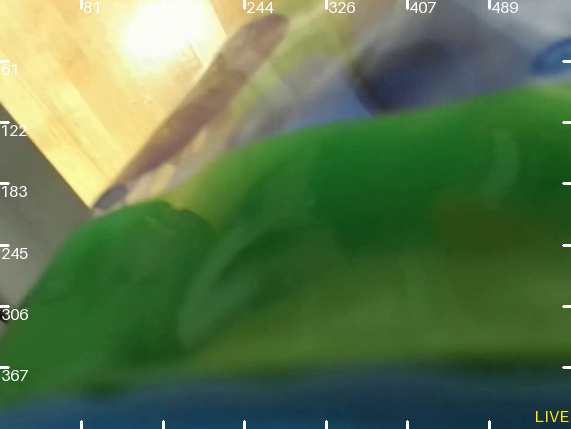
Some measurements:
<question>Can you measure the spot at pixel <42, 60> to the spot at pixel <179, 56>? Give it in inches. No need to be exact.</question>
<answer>Roughly 4 inches.</answer>
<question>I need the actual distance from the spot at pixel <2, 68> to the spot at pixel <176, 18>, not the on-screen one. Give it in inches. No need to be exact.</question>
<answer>About 6 inches.</answer>
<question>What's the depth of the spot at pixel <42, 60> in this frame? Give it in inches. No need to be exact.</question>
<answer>Estimated at 13 inches.</answer>
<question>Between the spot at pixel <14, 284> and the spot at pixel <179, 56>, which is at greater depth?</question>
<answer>I'd go with the spot at pixel <14, 284>.</answer>
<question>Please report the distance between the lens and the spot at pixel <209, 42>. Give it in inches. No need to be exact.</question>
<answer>Maybe 12 inches.</answer>
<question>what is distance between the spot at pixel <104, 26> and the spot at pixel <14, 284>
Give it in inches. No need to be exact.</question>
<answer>~86 inches</answer>
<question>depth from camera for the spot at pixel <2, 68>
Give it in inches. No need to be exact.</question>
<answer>Close to 14 inches.</answer>
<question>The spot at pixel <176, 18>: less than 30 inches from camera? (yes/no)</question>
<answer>Yes</answer>
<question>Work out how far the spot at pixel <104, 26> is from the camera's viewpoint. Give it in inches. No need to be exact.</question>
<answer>About 12 inches.</answer>
